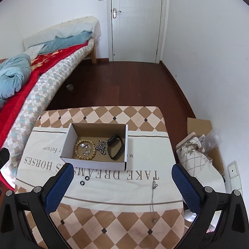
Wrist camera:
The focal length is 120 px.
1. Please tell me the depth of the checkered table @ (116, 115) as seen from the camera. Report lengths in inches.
18.5 in.
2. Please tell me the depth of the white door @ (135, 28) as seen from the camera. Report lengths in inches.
58.3 in.
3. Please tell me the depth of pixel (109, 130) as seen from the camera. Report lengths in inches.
14.5 in.
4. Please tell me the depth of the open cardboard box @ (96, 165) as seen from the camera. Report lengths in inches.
11.5 in.
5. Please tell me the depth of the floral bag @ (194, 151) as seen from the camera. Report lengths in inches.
24.5 in.
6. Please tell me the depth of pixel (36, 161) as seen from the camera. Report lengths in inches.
12.8 in.
